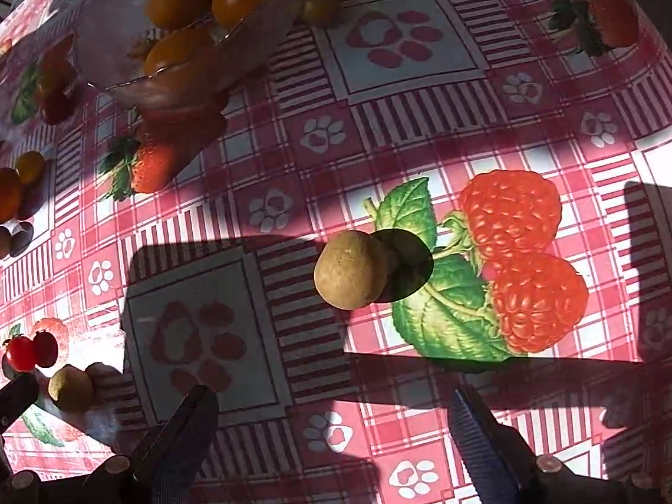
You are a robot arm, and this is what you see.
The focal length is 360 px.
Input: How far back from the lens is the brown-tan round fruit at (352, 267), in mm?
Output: That's 118 millimetres.
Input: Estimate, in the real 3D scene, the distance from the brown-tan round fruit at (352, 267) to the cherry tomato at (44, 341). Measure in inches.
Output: Roughly 7 inches in a straight line.
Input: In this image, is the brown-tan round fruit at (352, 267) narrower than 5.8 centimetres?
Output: yes
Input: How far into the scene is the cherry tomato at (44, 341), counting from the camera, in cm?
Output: Maybe 17 centimetres.
